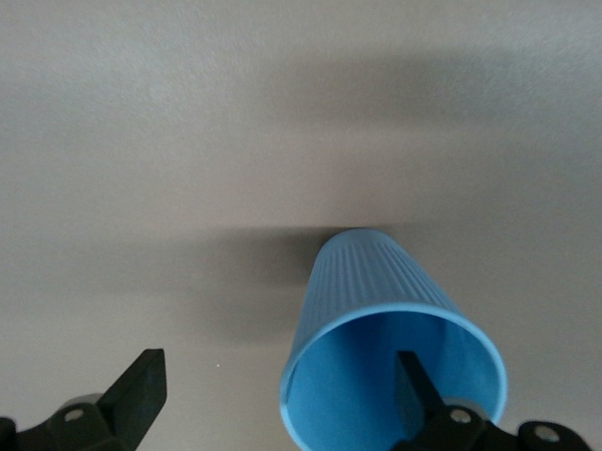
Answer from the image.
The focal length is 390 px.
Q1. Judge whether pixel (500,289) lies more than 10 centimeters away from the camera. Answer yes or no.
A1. Yes.

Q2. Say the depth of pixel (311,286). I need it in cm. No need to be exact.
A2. Approximately 19 centimeters.

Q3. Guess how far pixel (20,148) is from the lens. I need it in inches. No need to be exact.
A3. Approximately 8 inches.

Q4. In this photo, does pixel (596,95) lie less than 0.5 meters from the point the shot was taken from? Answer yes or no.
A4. Yes.

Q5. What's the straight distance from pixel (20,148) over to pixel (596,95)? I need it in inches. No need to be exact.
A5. Approximately 12 inches.

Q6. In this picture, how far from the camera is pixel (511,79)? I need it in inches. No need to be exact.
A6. Approximately 8 inches.

